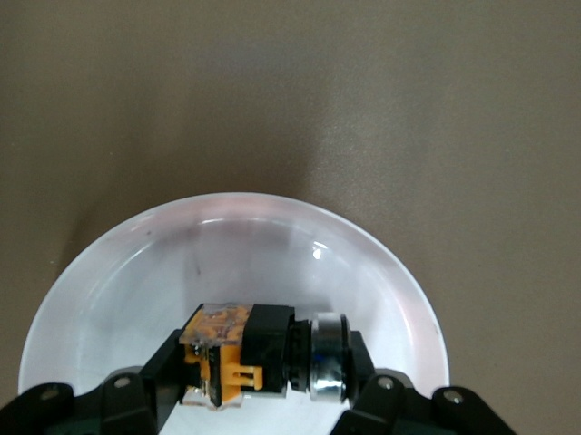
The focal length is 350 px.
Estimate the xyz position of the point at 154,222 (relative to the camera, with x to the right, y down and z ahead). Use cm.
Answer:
(-5.8, 0.1, 14.6)

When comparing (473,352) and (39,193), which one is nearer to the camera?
(39,193)

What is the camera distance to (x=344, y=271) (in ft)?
0.518

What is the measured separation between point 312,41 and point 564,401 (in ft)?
0.720

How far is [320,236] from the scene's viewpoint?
0.153m

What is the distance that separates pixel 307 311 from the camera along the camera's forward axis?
161mm

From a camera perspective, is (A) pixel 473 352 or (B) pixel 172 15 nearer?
(B) pixel 172 15

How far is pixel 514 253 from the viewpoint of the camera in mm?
169

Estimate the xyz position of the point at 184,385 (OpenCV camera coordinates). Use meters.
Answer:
(-0.044, 0.068, 0.142)

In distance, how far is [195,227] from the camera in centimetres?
15.2

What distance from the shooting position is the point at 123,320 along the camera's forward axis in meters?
0.156

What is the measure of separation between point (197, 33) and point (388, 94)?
8.6 centimetres

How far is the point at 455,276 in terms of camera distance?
6.65 inches

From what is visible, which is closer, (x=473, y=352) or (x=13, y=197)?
(x=13, y=197)

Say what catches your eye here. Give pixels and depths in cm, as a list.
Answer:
- plate (227, 263): 15.6 cm
- orange switch (227, 358): 12.8 cm

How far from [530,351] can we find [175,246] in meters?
0.182

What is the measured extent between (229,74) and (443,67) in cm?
9.4

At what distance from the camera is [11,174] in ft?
0.495
